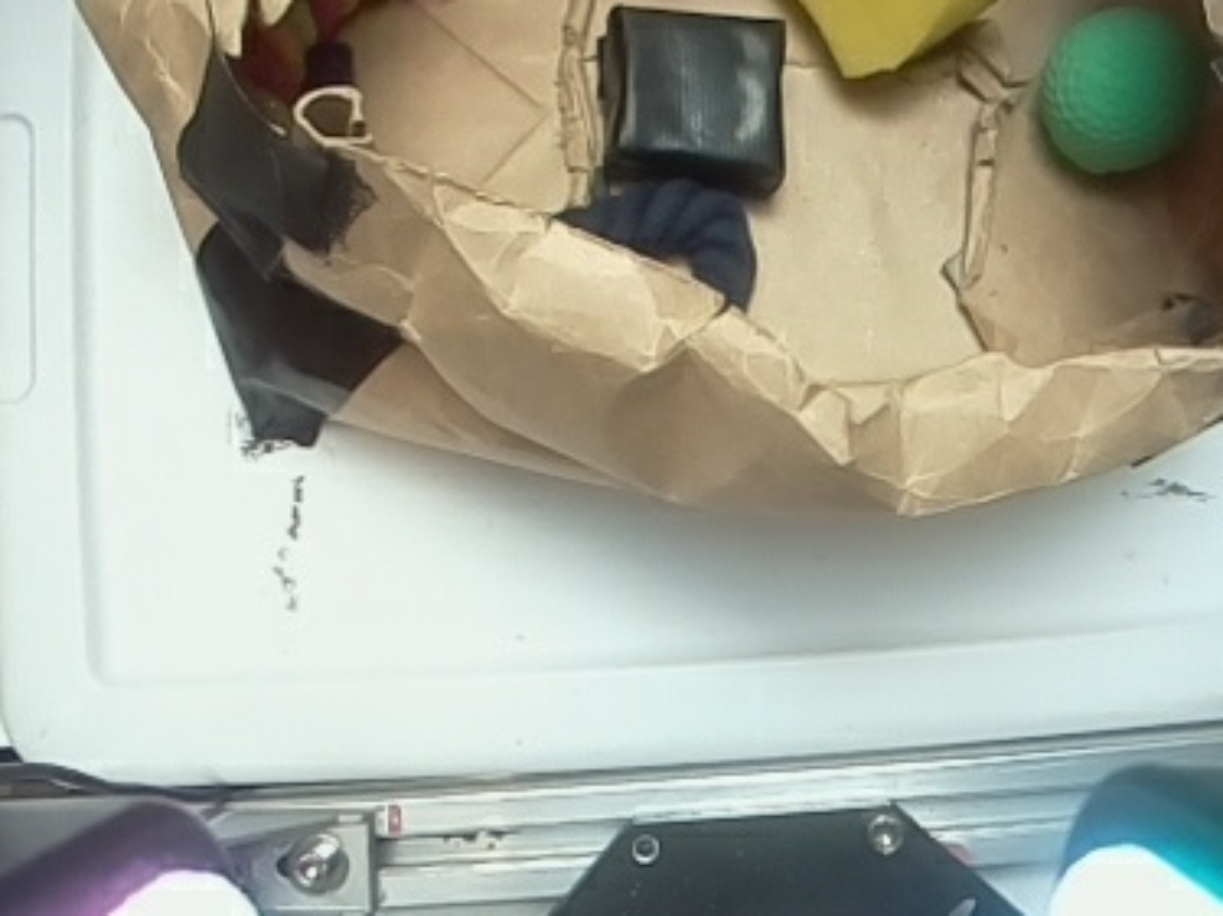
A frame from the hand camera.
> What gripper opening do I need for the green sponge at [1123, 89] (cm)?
3.9 cm
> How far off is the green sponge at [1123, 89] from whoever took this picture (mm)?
268 mm
